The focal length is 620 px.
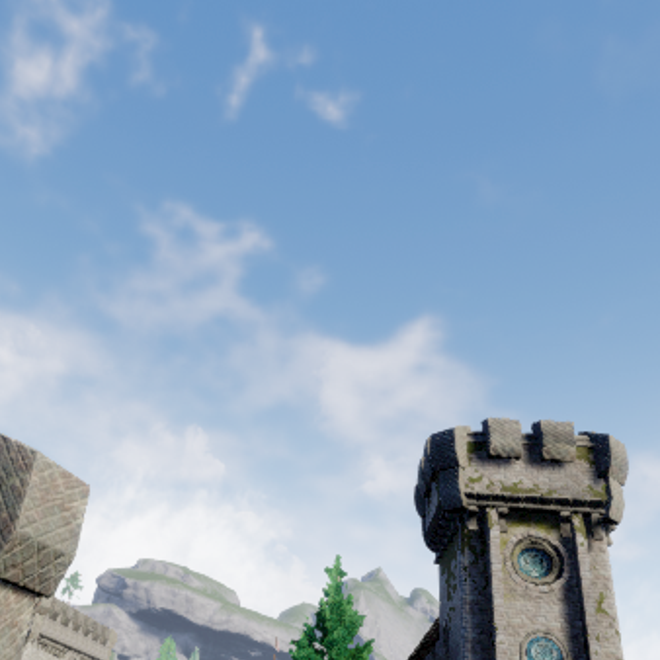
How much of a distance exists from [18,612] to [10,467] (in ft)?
6.75

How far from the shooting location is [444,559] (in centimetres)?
3094

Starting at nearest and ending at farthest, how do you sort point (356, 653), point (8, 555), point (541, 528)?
point (8, 555) < point (356, 653) < point (541, 528)

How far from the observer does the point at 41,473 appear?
8.17 m

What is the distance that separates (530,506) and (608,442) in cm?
443

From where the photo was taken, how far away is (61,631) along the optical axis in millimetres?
52554

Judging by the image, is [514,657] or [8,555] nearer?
[8,555]

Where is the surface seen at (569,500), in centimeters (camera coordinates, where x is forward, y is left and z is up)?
(2807, -994, -762)

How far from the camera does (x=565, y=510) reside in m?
27.9

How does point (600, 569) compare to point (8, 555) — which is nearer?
point (8, 555)

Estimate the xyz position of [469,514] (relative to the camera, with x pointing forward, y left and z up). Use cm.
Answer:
(2791, -595, -835)

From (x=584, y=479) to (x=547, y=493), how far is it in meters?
1.71

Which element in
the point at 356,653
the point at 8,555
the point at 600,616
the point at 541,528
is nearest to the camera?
the point at 8,555

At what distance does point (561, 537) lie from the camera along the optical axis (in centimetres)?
2763

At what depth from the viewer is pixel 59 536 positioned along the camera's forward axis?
828 centimetres

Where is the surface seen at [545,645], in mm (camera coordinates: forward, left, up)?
(25049, -8452, -12750)

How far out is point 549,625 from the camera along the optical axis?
25415mm

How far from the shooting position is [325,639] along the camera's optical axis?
2310cm

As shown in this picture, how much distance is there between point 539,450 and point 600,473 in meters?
2.51

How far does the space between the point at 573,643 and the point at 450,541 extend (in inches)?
247

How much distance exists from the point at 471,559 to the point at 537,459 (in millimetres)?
5410

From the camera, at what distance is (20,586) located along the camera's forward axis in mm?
7703

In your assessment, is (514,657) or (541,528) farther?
(541,528)
